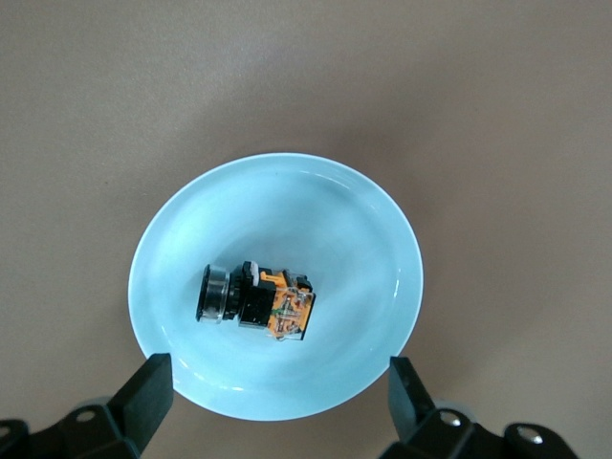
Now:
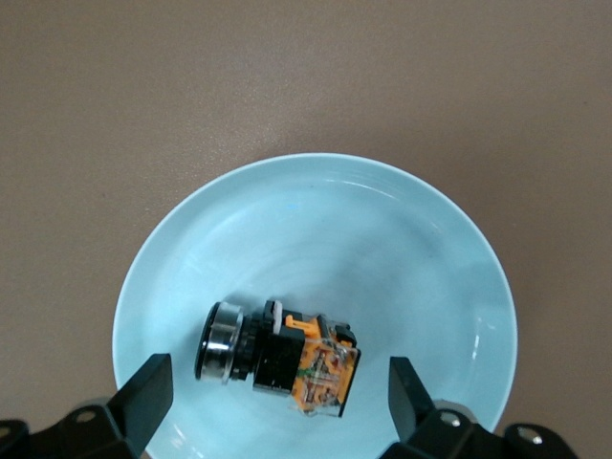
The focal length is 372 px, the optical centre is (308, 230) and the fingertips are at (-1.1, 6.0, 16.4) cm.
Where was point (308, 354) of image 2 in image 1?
[278, 298]
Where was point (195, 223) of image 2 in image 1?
[186, 204]
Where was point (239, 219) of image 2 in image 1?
[220, 200]
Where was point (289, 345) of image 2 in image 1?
[265, 293]
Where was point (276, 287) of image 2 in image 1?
[251, 249]
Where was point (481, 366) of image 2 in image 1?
[399, 302]
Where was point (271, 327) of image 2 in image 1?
[251, 281]
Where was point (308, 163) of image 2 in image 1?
[274, 159]
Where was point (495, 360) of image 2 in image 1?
[409, 297]
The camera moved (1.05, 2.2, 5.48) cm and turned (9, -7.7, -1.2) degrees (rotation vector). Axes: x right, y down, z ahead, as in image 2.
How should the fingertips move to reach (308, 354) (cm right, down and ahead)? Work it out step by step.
Match in image 1: (278, 298)
Lens distortion: small
With the camera's turn undone = (278, 298) rotated by (-9, 7.7, 1.2) degrees = (326, 360)
Parallax in x = 326 - 308 = 18 px
Pixels from centre = 326 - 308 = 18 px
Depth = (focal length * move right - pixels from centre * move ahead) / parallax = (372 * 1.05 - 18 * 5.48) / 18 = (390.6 - 98.64) / 18 = 291.96 / 18 = 16.2 cm
Right of the camera = (x - centre x) * depth / focal length = (308 - 308) * 16.2 / 372 = 0.0 cm
Down from the camera = (y - centre y) * depth / focal length = (354 - 230) * 16.2 / 372 = 5.4 cm
From the fingertips = (right, down, depth) - fingertips = (0.0, 5.4, 16.2) - (-1.1, 6.0, 16.4) = (1.1, -0.6, -0.2) cm
Would closing now pinch that exact spot? yes
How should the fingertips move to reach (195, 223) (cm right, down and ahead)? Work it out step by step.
Match in image 1: (186, 204)
Lens distortion: small
With the camera's turn undone = (186, 204) rotated by (-9, 7.7, 1.2) degrees = (239, 261)
Parallax in x = 239 - 195 = 44 px
Pixels from centre = 239 - 308 = -69 px
Depth = (focal length * move right - pixels from centre * move ahead) / parallax = (372 * 1.05 - (-69) * 5.48) / 44 = (390.6 - (-378.12)) / 44 = 768.72 / 44 = 17.5 cm
Right of the camera = (x - centre x) * depth / focal length = (195 - 308) * 17.5 / 372 = -5.3 cm
Down from the camera = (y - centre y) * depth / focal length = (223 - 230) * 17.5 / 372 = -0.3 cm
From the fingertips = (right, down, depth) - fingertips = (-5.3, -0.3, 17.5) - (-1.1, 6.0, 16.4) = (-4.2, -6.3, 1.1) cm
Would closing now pinch that exact spot? no
